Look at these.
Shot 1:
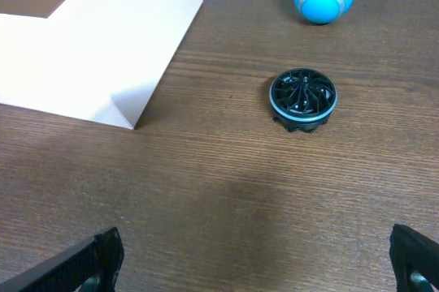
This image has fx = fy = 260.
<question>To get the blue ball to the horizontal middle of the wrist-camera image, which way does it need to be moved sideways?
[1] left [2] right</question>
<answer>[1] left</answer>
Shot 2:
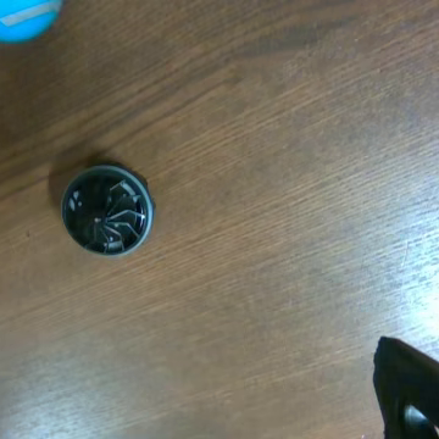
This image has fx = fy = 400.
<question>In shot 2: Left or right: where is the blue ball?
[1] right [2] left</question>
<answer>[2] left</answer>
